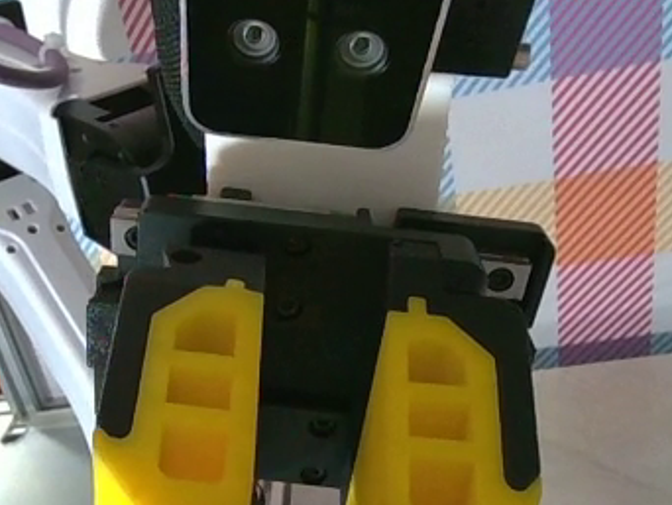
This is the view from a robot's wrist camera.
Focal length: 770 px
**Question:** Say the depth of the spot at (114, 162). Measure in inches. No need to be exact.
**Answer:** Roughly 11in

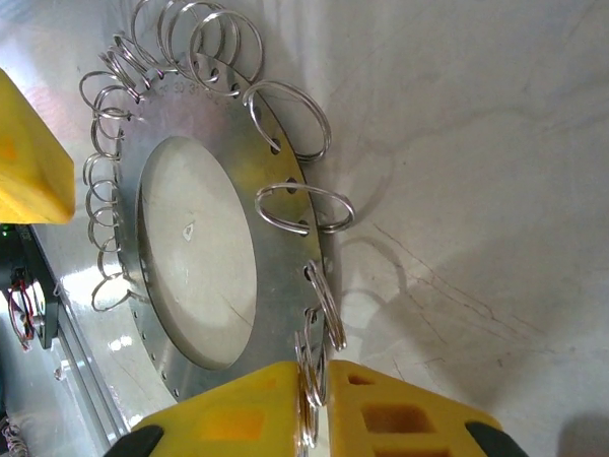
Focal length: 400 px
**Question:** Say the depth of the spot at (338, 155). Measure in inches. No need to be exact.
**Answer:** Roughly 4in

